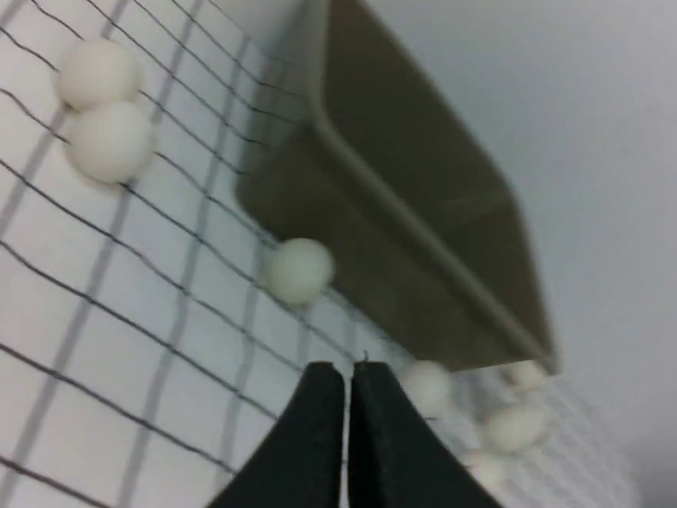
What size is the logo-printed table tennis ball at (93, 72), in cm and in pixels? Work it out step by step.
Real span ≈ 4.4 cm
Edge pixels: (58, 81), (136, 63)
Span in the image = sqrt((136 - 58)^2 + (81 - 63)^2) = 80 px
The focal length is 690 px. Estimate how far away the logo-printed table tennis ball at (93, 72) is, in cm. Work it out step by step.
Distance = focal length * real span / span in the image = 690 * 4.4 / 80 = 38.0 cm
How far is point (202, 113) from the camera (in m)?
0.436
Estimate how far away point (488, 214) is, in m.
0.638
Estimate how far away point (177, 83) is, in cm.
43.4
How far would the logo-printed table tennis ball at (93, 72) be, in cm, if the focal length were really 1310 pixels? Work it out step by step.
Distance = focal length * real span / span in the image = 1310 * 4.4 / 80 = 72.1 cm
